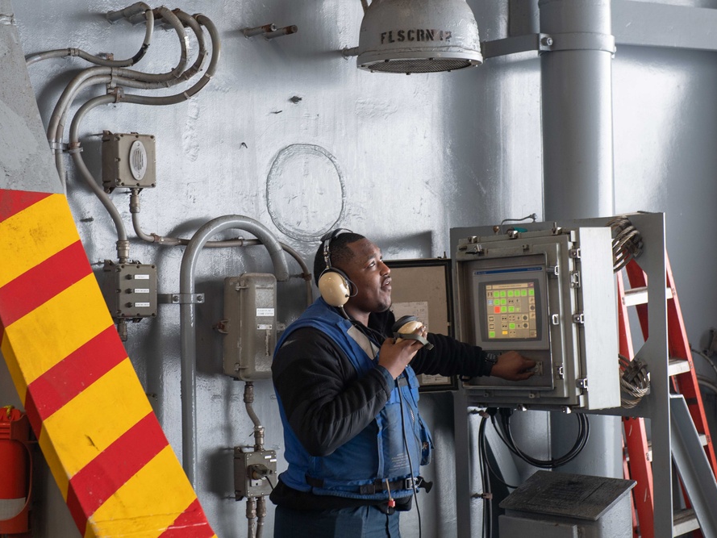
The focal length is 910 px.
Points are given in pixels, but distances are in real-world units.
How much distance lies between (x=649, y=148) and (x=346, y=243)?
3070mm

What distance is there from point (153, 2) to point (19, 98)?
5.64ft

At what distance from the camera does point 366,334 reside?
3.00 metres

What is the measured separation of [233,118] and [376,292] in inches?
54.1

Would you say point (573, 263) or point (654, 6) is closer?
point (573, 263)

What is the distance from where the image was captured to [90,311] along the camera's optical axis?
6.94ft

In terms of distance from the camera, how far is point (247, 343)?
3.80 meters

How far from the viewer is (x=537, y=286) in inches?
133

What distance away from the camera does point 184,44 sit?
12.1ft

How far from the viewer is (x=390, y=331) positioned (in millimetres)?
3522

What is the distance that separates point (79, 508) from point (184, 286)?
1.86m

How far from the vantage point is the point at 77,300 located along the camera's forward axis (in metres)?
2.11

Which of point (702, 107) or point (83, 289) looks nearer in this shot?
point (83, 289)

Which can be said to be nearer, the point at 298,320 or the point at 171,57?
the point at 298,320

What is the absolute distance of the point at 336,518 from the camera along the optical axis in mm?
2799

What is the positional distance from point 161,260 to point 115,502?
193 cm

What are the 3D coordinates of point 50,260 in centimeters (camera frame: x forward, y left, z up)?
(211, 71, 2)

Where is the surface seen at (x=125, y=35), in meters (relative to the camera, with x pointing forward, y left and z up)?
(3.72, 0.95, 0.95)

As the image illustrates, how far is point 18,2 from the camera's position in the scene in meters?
3.45

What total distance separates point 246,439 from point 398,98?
1.82 metres

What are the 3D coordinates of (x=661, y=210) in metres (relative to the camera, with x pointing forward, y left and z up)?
(5.57, -1.86, 0.36)

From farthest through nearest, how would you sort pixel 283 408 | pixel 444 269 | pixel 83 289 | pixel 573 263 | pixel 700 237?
pixel 700 237 > pixel 444 269 > pixel 573 263 > pixel 283 408 > pixel 83 289

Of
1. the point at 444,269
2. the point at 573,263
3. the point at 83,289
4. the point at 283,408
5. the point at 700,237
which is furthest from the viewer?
the point at 700,237
